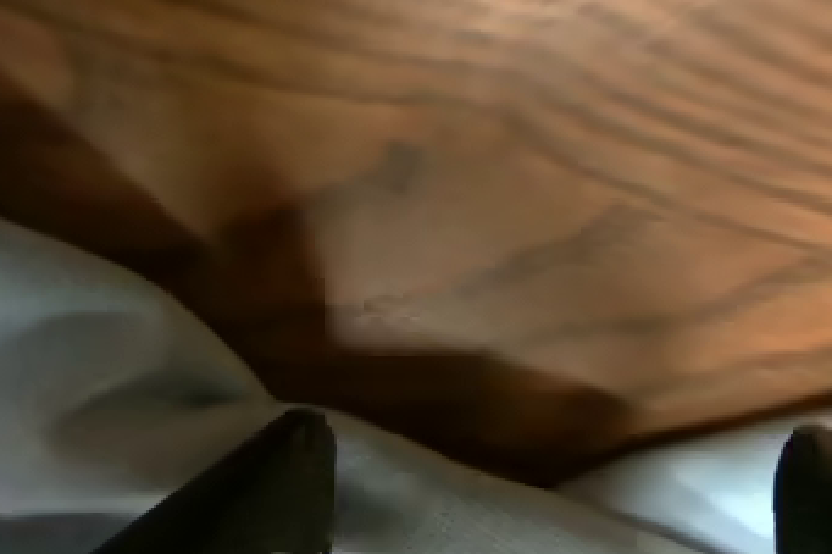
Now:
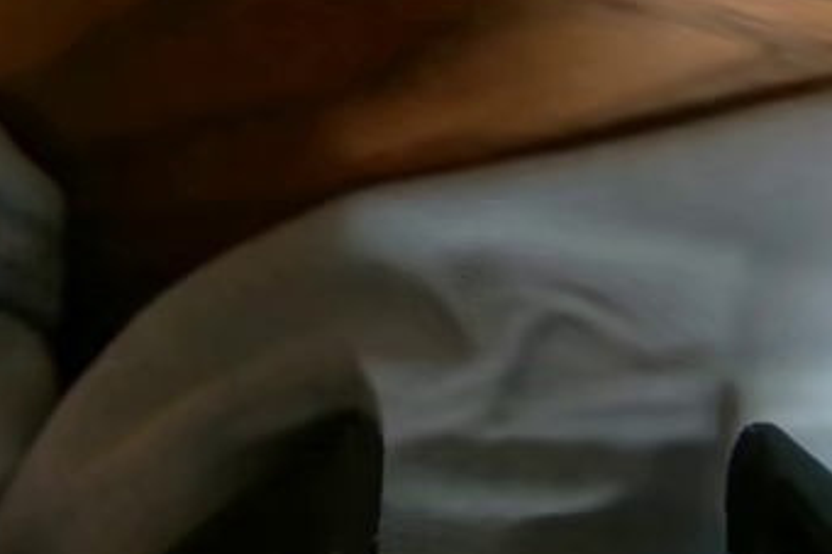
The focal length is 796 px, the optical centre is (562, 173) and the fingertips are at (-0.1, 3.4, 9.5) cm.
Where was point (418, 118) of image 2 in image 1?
[732, 340]
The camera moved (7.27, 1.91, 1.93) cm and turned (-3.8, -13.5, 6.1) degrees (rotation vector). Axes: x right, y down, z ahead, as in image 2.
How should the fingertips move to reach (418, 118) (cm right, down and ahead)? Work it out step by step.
Same point in image 1: (732, 340)
Lens distortion: small
Corrected for the turn = (732, 340) rotated by (3.8, 13.5, -6.1) degrees = (955, 266)
Disparity in x = 955 - 418 = 537 px
Pixels from centre = 955 - 562 = 393 px
Depth = (focal length * move right - pixels from centre * move ahead) / disparity = (796 * 7.27 - 393 * 1.93) / 537 = (5786.92 - 758.49) / 537 = 5028.43 / 537 = 9.4 cm
Right of the camera = (x - centre x) * depth / focal length = (418 - 562) * 9.4 / 796 = -1.7 cm
Down from the camera = (y - centre y) * depth / focal length = (118 - 173) * 9.4 / 796 = -0.6 cm
Offset = (right, down, depth) - fingertips = (-1.7, -0.6, 9.4) - (-0.1, 3.4, 9.5) = (-1.6, -4.0, -0.1) cm
Between the fingers? no
